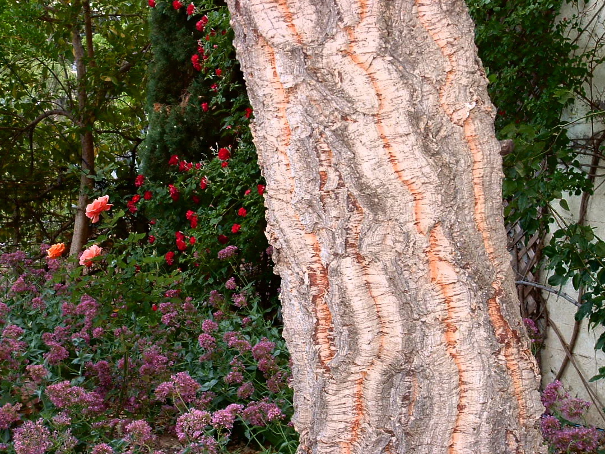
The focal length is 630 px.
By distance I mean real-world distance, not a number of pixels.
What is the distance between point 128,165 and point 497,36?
348 centimetres

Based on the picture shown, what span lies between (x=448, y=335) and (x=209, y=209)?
2.90 metres

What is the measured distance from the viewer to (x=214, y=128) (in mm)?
4270

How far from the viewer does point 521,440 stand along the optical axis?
1.15 meters

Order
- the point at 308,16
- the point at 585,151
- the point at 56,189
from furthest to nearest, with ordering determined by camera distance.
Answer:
the point at 56,189 → the point at 585,151 → the point at 308,16

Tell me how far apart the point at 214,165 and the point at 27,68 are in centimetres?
306

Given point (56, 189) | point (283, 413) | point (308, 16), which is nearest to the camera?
point (308, 16)

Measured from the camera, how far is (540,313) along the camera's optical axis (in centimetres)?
359

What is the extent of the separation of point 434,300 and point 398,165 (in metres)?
0.24

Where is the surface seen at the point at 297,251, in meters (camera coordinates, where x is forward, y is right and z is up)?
(1.15, -0.01, -0.05)

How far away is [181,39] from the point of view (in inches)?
165

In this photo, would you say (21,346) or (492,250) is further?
(21,346)

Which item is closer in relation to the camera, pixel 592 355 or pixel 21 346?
pixel 21 346

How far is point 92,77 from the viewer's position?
4914mm

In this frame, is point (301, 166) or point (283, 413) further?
point (283, 413)

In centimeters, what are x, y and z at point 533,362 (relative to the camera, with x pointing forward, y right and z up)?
(118, 43, -25)

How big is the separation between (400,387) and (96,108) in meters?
4.49

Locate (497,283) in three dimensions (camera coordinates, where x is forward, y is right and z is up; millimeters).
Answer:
(1148, 355, -103)

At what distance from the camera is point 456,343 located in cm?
110

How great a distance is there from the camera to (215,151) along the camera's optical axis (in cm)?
405

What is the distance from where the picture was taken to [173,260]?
13.2 feet

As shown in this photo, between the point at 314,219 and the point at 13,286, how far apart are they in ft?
6.64

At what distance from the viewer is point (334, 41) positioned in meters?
1.07
